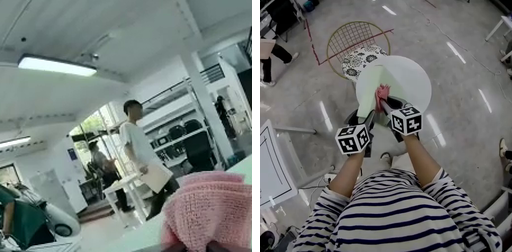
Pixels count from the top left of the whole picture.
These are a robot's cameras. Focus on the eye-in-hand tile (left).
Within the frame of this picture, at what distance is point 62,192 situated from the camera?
5.026 metres

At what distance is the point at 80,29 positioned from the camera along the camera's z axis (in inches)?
90.62

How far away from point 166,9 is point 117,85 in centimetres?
199.6

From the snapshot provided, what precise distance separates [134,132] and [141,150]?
24.5cm

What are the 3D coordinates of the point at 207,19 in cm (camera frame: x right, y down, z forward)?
(129.5, -203.2, 273.0)

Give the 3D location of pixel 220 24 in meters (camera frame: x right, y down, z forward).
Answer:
(1.618, -2.100, 2.839)

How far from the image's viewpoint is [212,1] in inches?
89.01

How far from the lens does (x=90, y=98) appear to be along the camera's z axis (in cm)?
442.1

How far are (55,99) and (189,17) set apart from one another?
2.942 metres

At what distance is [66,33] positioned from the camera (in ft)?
7.441

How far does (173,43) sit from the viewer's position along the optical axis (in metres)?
3.304

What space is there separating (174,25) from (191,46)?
70.1 centimetres

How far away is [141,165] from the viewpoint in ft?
6.196

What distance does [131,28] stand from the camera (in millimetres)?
2601

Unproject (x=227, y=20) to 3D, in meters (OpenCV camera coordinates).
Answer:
(1.739, -2.169, 2.742)

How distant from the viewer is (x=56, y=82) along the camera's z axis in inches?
128.36
